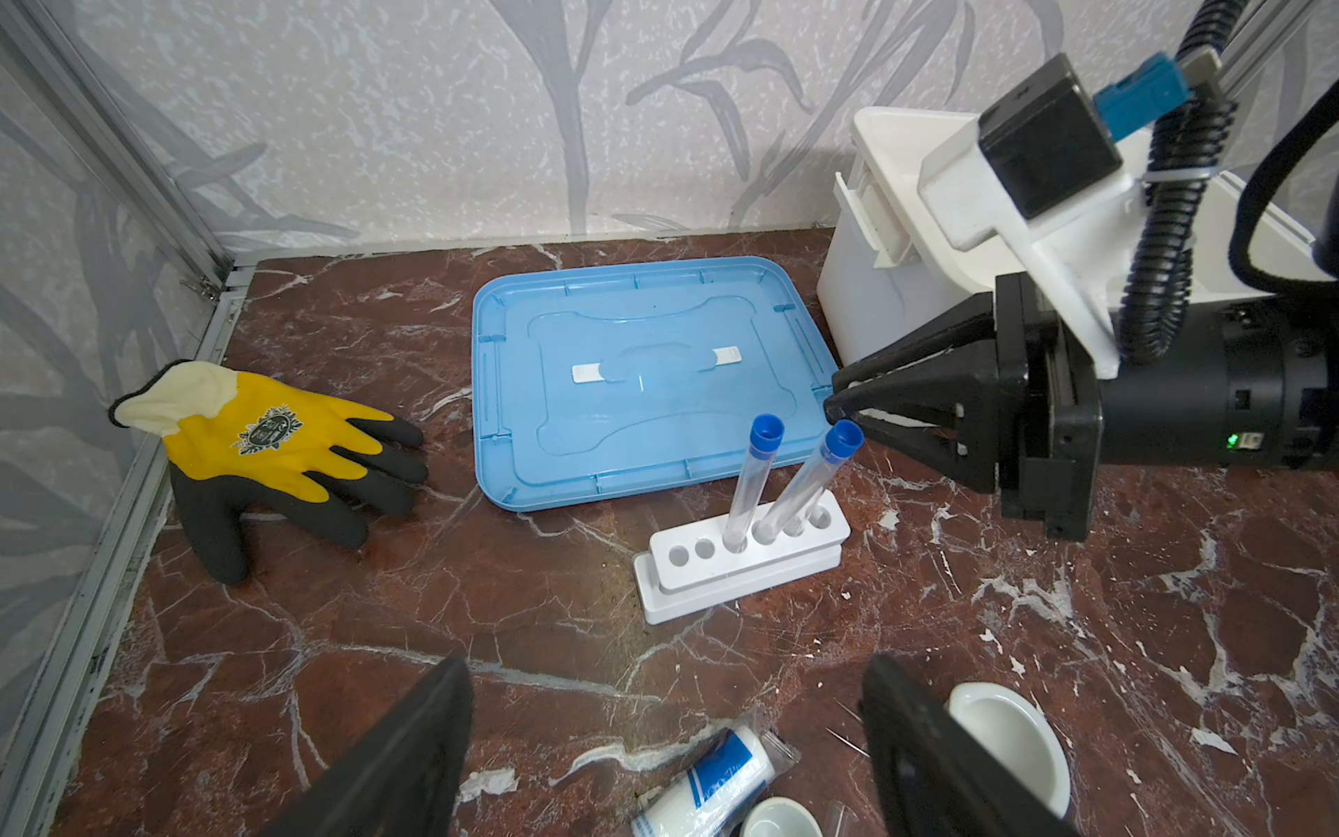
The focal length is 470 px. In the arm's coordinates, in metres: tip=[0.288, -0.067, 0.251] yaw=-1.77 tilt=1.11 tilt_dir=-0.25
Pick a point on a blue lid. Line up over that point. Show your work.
Blue lid: at (630, 361)
Spot straight below the gripper: (625, 760)
Error right in the image: about -0.008 m
Error up in the image: about 0.295 m
Image right, in the arm's axes = (cos(yaw), sin(yaw)) = (cos(-1.77), sin(-1.77)) = (-0.198, -0.980)
Image up, in the arm's axes = (-sin(yaw), cos(yaw)) = (0.980, -0.198)
Move = error right * image right + error up * image up = -0.008 * (-0.198, -0.980) + 0.295 * (0.980, -0.198) = (0.291, -0.051) m
Target = tip + move = (0.288, -0.067) + (0.291, -0.051) = (0.579, -0.118) m
Distance to move = sqrt(0.291^2 + (-0.051)^2) = 0.295 m
Lined up before the move (within 0.02 m)? 0.295 >= 0.02, so no
